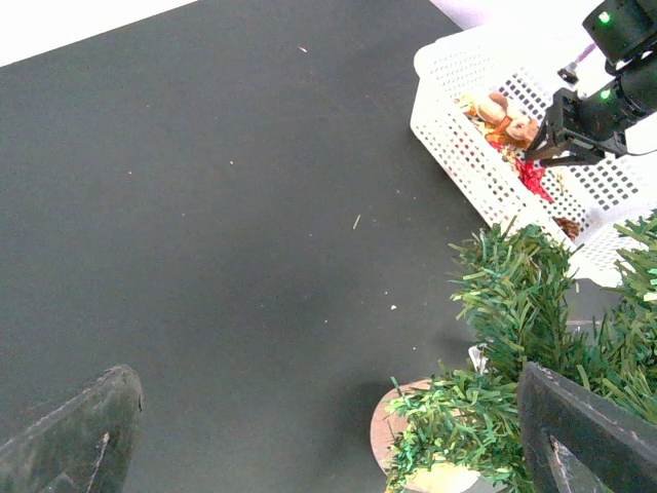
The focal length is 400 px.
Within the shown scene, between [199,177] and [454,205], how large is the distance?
1.046 ft

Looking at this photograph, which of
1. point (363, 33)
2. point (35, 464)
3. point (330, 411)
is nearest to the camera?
point (35, 464)

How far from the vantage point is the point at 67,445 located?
69 millimetres

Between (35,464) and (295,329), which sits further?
(295,329)

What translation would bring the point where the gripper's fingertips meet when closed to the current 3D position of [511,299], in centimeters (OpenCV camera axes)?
(8.6, -0.9, 9.5)

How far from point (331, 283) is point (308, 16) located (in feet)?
1.38

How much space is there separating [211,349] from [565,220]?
0.47m

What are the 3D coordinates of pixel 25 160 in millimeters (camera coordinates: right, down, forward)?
(-300, -87, 392)

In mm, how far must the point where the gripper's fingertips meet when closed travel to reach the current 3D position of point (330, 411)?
307

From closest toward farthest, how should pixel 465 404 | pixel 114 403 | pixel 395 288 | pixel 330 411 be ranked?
pixel 114 403 < pixel 465 404 < pixel 330 411 < pixel 395 288

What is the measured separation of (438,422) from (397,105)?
0.48 metres

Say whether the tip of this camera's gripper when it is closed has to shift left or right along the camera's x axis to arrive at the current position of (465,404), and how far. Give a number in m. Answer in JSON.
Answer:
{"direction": "right", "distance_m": 0.062}

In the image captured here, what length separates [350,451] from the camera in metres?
0.37

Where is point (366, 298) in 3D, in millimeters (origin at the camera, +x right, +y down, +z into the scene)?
(40, 53, 437)

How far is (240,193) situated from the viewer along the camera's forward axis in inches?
17.51

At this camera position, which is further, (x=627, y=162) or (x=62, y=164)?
(x=627, y=162)

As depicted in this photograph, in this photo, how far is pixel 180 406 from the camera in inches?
13.56

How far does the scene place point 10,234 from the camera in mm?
361

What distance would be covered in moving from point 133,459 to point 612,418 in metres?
0.35

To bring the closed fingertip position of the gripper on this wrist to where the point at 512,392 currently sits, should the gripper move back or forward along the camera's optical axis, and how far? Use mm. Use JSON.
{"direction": "forward", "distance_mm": 94}

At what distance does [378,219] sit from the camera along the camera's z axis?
0.48m

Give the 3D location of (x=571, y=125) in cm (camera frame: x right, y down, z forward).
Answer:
(28.6, -14.6, 47.2)

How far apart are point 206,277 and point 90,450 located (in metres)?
0.33

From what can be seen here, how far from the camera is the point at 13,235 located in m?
0.36

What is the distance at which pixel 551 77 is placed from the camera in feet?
1.93

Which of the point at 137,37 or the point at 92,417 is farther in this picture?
the point at 137,37

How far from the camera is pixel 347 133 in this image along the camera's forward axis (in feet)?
1.73
